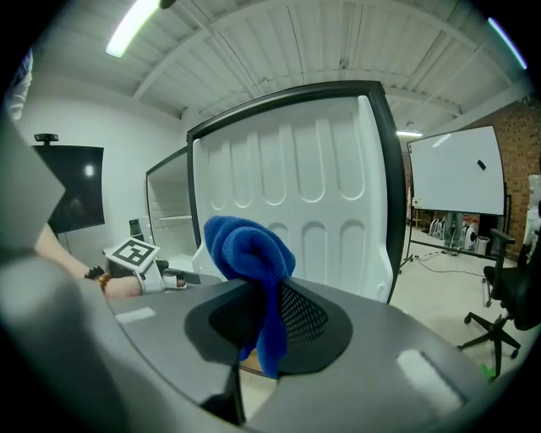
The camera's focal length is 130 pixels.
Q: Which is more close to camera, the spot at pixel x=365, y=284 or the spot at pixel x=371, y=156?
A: the spot at pixel x=371, y=156
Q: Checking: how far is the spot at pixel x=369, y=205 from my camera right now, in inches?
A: about 6.3 inches
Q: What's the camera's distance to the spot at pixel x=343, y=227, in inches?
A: about 7.0 inches
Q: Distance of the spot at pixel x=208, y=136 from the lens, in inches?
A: about 9.3 inches
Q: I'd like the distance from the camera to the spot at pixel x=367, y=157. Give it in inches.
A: about 5.9 inches
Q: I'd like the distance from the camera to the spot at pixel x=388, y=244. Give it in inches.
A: about 5.7 inches
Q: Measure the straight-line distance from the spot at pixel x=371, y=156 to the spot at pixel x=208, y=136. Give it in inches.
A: about 12.1 inches
